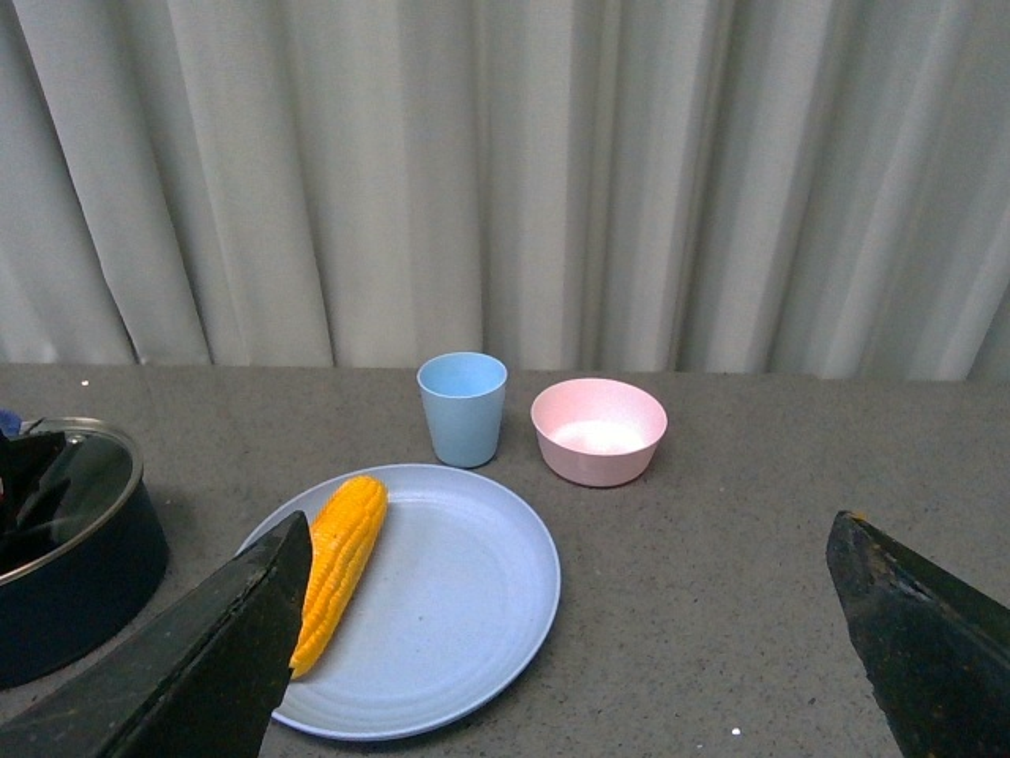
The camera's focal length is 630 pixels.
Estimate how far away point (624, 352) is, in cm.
73.5
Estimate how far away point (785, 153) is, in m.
0.593
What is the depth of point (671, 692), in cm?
37.4
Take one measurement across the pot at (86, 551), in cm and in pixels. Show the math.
Physical span ≈ 17.0 cm
Edges: (84, 419), (84, 654)
Span in pixels = 654 - 419 = 235 px
